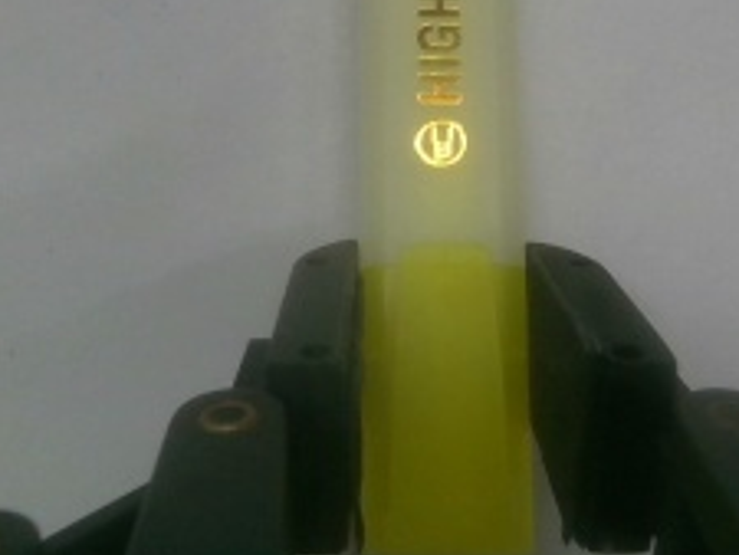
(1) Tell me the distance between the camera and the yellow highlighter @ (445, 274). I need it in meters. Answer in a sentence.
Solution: Judging by eye, the yellow highlighter @ (445, 274) is 0.09 meters from the camera.
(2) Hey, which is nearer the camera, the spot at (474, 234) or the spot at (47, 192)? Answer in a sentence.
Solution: Between the spot at (474, 234) and the spot at (47, 192), the one closer to the camera is the spot at (474, 234).
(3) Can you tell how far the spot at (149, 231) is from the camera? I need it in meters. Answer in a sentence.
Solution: The spot at (149, 231) lies at roughly 0.12 meters from the camera.
